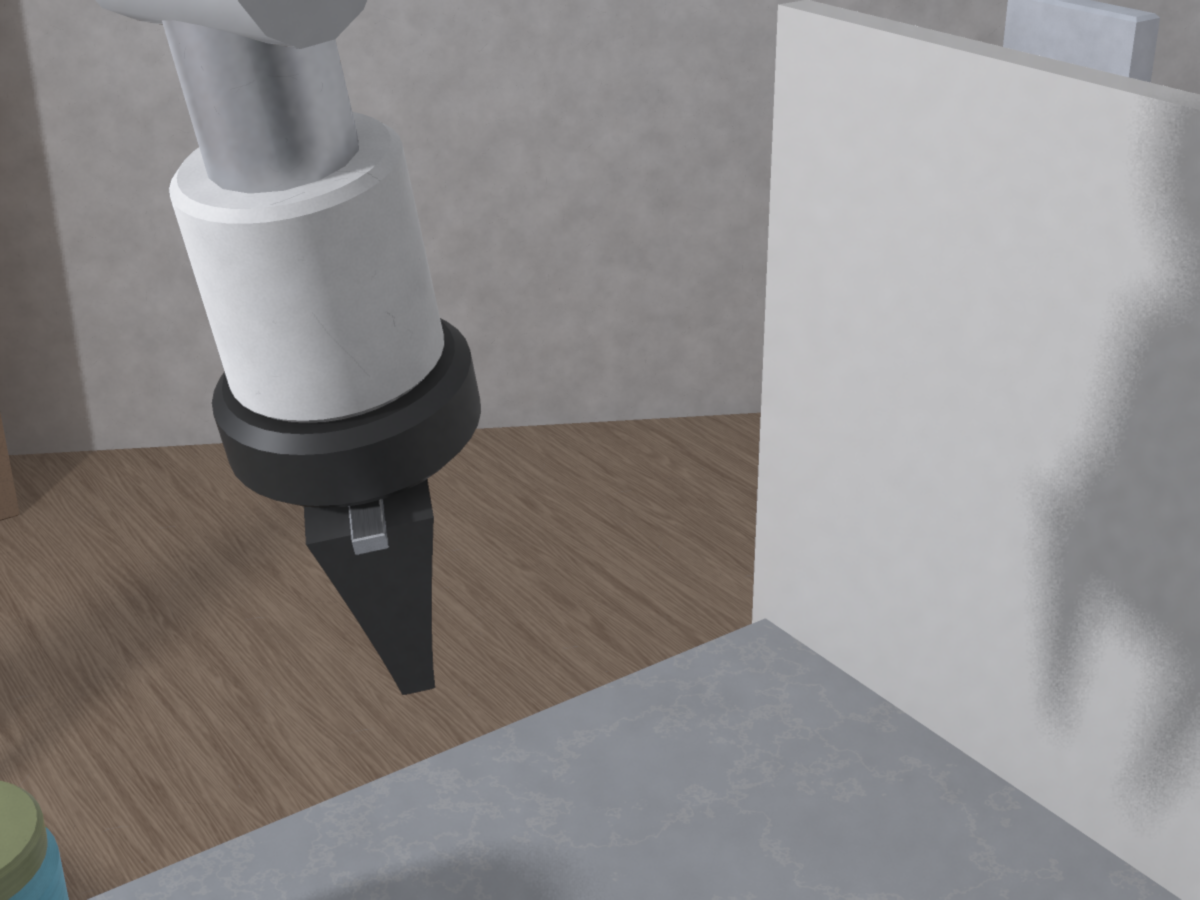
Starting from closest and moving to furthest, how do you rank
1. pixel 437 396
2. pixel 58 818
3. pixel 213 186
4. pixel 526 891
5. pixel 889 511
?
pixel 213 186, pixel 437 396, pixel 526 891, pixel 889 511, pixel 58 818

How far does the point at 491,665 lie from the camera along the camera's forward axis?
7.357 feet

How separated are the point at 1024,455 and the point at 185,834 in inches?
56.15

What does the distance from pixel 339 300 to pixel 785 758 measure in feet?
1.556

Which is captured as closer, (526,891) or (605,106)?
(526,891)

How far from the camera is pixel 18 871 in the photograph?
607 mm

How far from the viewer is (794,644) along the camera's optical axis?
95.8 centimetres

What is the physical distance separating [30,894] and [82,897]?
1.320 m

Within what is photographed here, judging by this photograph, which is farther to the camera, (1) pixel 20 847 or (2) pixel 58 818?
(2) pixel 58 818

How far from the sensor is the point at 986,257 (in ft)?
2.484

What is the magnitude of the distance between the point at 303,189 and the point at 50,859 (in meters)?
0.317

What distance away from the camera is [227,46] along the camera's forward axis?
0.436m

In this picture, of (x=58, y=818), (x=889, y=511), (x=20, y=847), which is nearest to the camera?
(x=20, y=847)

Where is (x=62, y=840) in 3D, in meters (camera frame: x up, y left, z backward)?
(-0.462, 0.636, -1.923)

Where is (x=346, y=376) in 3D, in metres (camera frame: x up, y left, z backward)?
(0.022, 0.076, -0.486)

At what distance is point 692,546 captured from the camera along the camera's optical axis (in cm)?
253.0

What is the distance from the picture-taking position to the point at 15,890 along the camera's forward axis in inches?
23.92

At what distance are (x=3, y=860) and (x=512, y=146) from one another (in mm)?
2182

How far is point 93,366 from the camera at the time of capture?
9.094 feet

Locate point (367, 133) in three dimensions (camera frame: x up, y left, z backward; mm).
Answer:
(95, 69, -486)

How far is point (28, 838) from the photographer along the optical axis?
2.022 ft

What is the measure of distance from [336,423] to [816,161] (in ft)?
1.363
